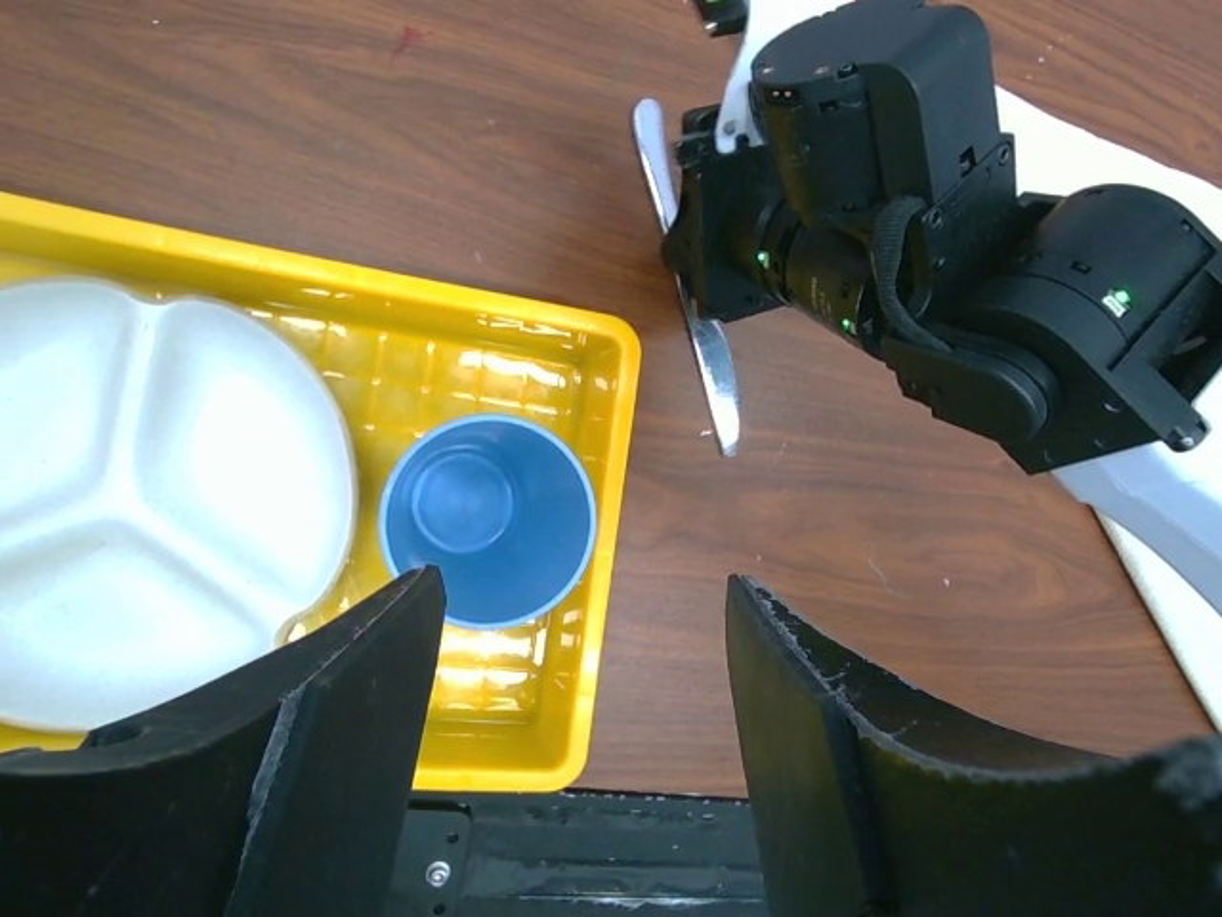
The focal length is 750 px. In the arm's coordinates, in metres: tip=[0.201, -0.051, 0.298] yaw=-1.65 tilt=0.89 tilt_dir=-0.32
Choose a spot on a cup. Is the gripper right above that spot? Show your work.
Cup: at (489, 497)
Going straight down, the gripper lands at: (461, 512)
Error right in the picture ≈ 0.015 m
Error up in the picture ≈ 0.008 m
Picture right, in the arm's axes = (cos(yaw), sin(yaw)) = (cos(-1.65), sin(-1.65)) = (-0.079, -0.997)
Picture up, in the arm's axes = (-sin(yaw), cos(yaw)) = (0.997, -0.079)
Move = error right × picture right + error up × picture up = 0.015 × (-0.079, -0.997) + 0.008 × (0.997, -0.079) = (0.007, -0.016) m
Target = tip + move = (0.201, -0.051) + (0.007, -0.016) = (0.208, -0.067) m
Distance to move = √(0.007² + (-0.016)²) = 0.017 m
Lined up (within 0.02 m)? 0.017 < 0.02, so yes
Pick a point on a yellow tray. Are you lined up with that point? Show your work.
Yellow tray: at (413, 352)
Going straight down, the gripper lands at: (461, 512)
Error right in the picture ≈ -0.026 m
Error up in the picture ≈ 0.088 m
Picture right, in the arm's axes = (cos(yaw), sin(yaw)) = (cos(-1.65), sin(-1.65)) = (-0.079, -0.997)
Picture up, in the arm's axes = (-sin(yaw), cos(yaw)) = (0.997, -0.079)
Move = error right × picture right + error up × picture up = -0.026 × (-0.079, -0.997) + 0.088 × (0.997, -0.079) = (0.090, 0.019) m
Target = tip + move = (0.201, -0.051) + (0.090, 0.019) = (0.291, -0.032) m
Distance to move = √(0.090² + 0.019²) = 0.092 m
Lined up (within 0.02 m)? 0.092 ≥ 0.02, so no
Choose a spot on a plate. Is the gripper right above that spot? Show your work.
Plate: at (180, 469)
Going straight down, the gripper lands at: (461, 512)
Error right in the picture ≈ -0.136 m
Error up in the picture ≈ 0.024 m
Picture right, in the arm's axes = (cos(yaw), sin(yaw)) = (cos(-1.65), sin(-1.65)) = (-0.079, -0.997)
Picture up, in the arm's axes = (-sin(yaw), cos(yaw)) = (0.997, -0.079)
Move = error right × picture right + error up × picture up = -0.136 × (-0.079, -0.997) + 0.024 × (0.997, -0.079) = (0.035, 0.134) m
Target = tip + move = (0.201, -0.051) + (0.035, 0.134) = (0.236, 0.083) m
Distance to move = √(0.035² + 0.134²) = 0.138 m
Lined up (within 0.02 m)? 0.138 ≥ 0.02, so no
